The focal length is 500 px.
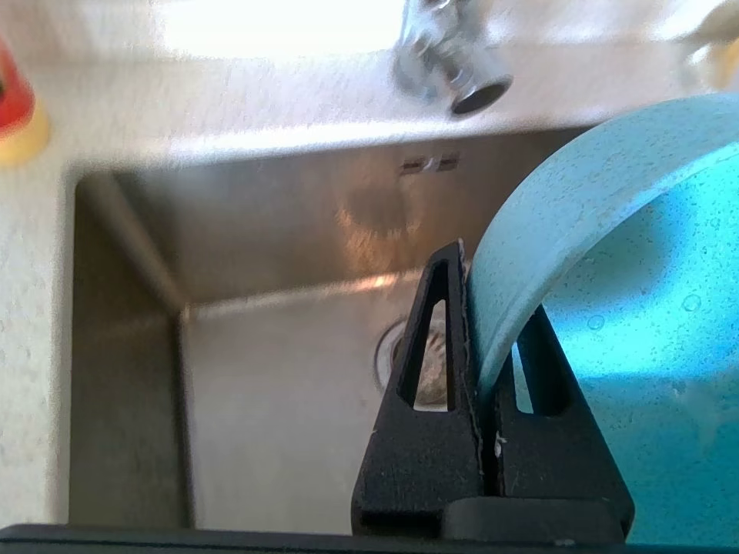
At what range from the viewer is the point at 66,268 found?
0.309 meters

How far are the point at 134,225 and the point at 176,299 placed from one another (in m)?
0.126

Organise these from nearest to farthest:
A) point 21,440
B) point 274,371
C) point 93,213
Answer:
point 21,440 → point 93,213 → point 274,371

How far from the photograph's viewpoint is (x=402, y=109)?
39.7 centimetres

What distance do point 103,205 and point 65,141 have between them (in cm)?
4.6

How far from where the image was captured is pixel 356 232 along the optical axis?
482 mm

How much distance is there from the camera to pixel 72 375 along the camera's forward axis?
0.950 feet

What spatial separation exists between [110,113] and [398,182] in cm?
21.8

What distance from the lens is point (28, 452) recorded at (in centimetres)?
25.7

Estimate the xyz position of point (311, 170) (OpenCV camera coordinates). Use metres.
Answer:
(-0.044, -0.083, 0.396)

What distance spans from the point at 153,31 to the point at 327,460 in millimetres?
385

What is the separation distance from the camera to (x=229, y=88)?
39.0 cm

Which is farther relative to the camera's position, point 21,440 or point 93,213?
point 93,213

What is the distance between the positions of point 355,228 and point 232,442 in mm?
233

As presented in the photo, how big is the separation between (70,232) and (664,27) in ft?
1.812

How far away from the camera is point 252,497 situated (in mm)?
459

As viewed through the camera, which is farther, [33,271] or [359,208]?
[359,208]

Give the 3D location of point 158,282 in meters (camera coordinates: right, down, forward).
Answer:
(-0.189, 0.005, 0.471)

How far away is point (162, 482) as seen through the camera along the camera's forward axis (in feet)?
1.314

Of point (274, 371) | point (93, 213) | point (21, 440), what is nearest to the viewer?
point (21, 440)

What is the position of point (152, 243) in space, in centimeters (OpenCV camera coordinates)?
(-17.7, -2.7, 42.9)

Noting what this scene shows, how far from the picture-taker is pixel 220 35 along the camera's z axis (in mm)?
395

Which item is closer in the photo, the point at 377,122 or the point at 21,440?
the point at 21,440
